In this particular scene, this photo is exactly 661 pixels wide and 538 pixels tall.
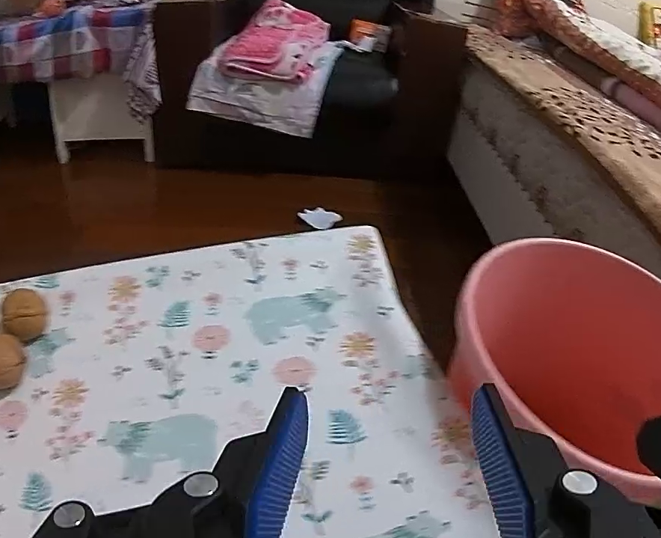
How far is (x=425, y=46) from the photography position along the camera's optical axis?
118.0 cm

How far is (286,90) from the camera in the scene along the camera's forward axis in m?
1.207

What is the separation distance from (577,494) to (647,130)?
3.128 ft

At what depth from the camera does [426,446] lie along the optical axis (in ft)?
0.756

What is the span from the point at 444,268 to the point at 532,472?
1099mm

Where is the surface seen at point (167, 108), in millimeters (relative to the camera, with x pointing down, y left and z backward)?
(-482, 507, -1285)

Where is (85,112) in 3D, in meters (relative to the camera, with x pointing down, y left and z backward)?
(-0.524, 0.843, -1.343)

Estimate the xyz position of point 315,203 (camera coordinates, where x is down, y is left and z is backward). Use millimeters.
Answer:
(-187, 44, -1323)

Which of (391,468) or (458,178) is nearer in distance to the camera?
(391,468)

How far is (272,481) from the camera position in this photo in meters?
0.085

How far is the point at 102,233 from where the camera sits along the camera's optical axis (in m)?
1.171

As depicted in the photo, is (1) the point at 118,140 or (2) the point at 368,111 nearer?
(2) the point at 368,111

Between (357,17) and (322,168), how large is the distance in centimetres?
60.6

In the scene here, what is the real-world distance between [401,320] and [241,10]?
1491 mm

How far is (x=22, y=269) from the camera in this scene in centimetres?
104.1

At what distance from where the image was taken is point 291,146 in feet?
4.456

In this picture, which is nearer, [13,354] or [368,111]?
[13,354]

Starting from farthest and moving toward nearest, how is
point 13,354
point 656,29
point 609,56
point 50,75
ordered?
point 656,29
point 50,75
point 609,56
point 13,354

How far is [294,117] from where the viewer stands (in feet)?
4.109

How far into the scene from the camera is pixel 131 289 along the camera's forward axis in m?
0.298

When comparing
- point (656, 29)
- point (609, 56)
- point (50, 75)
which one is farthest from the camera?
point (656, 29)

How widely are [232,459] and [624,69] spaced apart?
118.6 centimetres

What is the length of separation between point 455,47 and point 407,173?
0.430 metres
